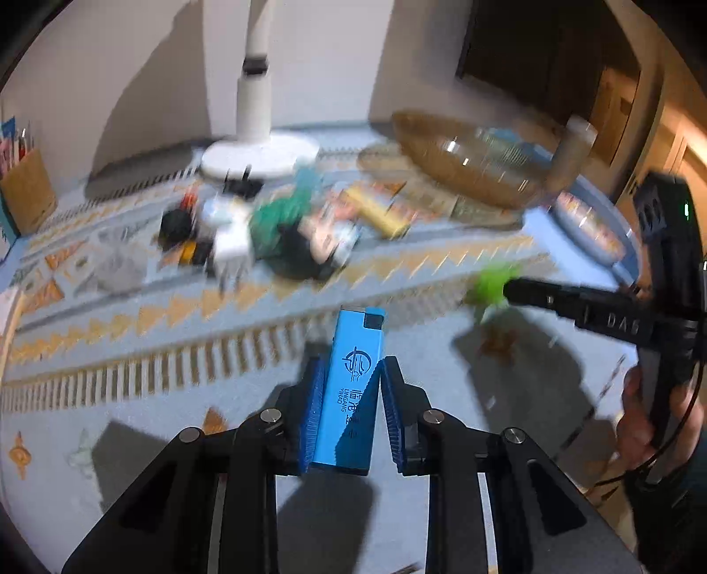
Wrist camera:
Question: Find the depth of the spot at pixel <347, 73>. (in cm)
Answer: 33.7 cm

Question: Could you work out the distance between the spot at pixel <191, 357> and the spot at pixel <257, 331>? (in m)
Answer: 0.046 m

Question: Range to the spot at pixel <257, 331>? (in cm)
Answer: 16.3 cm

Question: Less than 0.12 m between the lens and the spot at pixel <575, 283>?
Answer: no

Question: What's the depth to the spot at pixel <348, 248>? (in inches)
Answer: 8.4 in

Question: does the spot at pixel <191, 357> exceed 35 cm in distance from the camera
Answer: no

